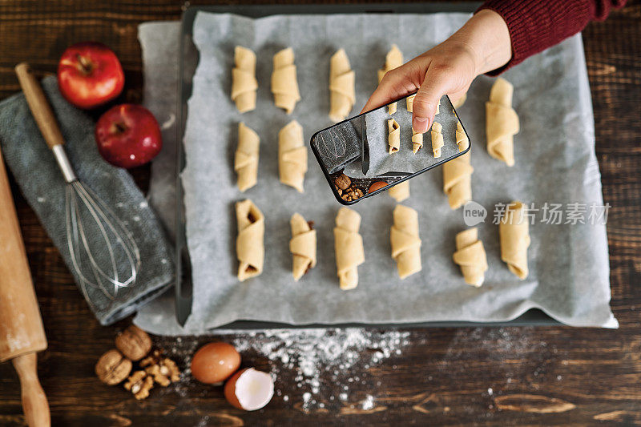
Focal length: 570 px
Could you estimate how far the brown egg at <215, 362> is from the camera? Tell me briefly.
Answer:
The range from the camera to the brown egg at <215, 362> is 63.7cm.
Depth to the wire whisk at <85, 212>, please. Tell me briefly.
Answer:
The estimated depth of the wire whisk at <85, 212> from the camera is 67.2cm.
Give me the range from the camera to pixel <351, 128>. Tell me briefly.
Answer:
The estimated depth of pixel <351, 128> from the camera is 50.7cm.
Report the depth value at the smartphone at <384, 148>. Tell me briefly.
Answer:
The smartphone at <384, 148> has a depth from the camera of 50.4cm.
